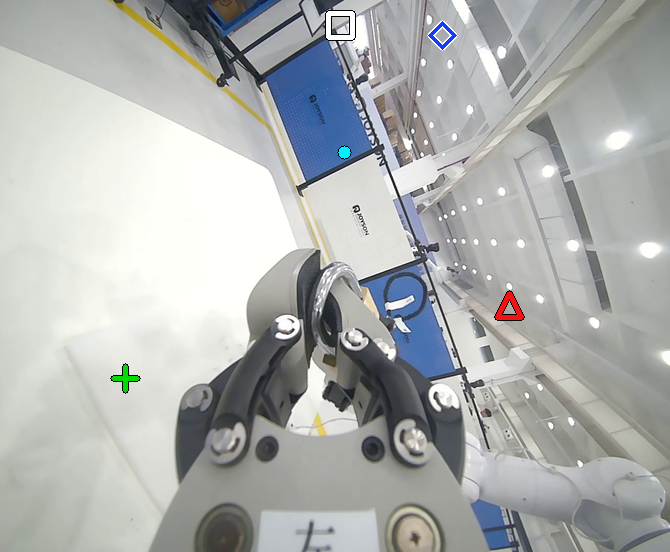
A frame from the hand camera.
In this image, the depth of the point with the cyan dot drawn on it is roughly 3.1 metres.
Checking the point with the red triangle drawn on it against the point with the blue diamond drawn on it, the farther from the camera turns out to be the point with the red triangle drawn on it.
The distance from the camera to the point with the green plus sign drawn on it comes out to 0.2 metres.
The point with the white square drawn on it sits 2.7 metres from the camera.
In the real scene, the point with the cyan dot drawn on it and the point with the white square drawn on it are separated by 1.4 metres, point to point.
